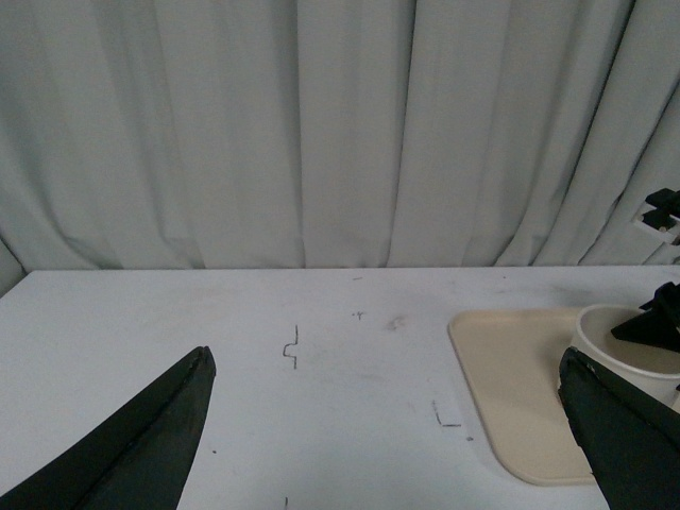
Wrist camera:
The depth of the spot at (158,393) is 0.080m.
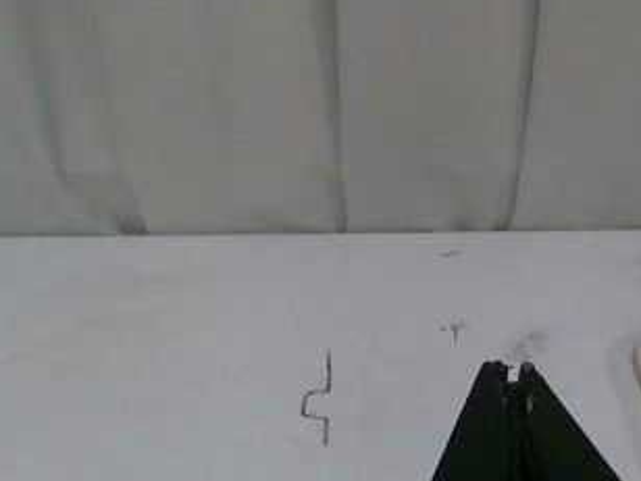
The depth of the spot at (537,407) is 0.088m.
